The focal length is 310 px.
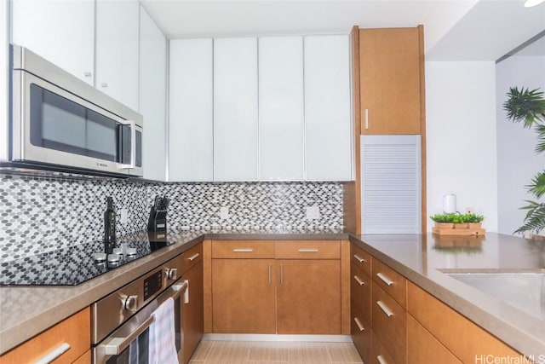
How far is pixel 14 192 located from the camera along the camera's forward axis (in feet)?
4.74

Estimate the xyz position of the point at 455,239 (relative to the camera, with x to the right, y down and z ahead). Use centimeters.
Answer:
(124, 39, 210)

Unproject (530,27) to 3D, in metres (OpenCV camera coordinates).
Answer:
(1.70, -1.02, 2.04)

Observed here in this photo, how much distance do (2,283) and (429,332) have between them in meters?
1.51

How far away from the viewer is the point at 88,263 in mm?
1348

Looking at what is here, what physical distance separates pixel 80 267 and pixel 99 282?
306 millimetres

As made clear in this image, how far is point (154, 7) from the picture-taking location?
2.17 metres

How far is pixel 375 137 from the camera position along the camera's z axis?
239cm

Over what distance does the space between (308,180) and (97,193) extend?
1.54 m

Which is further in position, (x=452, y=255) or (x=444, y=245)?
(x=444, y=245)

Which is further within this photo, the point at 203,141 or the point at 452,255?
the point at 203,141

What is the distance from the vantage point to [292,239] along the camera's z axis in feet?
7.82

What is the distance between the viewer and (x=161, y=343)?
146 centimetres

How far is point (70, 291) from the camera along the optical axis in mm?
950

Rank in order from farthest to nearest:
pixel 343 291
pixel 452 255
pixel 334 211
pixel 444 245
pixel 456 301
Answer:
1. pixel 334 211
2. pixel 343 291
3. pixel 444 245
4. pixel 452 255
5. pixel 456 301

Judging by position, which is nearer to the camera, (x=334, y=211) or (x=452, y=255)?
(x=452, y=255)

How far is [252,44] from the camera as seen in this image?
2.56 meters

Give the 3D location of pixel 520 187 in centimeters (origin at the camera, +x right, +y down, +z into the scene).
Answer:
(256, 5, 318)

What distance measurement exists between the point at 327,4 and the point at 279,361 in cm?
252

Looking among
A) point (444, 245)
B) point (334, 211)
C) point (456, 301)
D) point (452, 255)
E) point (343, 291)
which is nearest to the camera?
point (456, 301)

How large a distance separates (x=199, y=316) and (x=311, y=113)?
179 centimetres

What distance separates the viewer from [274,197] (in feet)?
9.34

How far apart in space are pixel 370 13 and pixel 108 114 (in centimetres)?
192
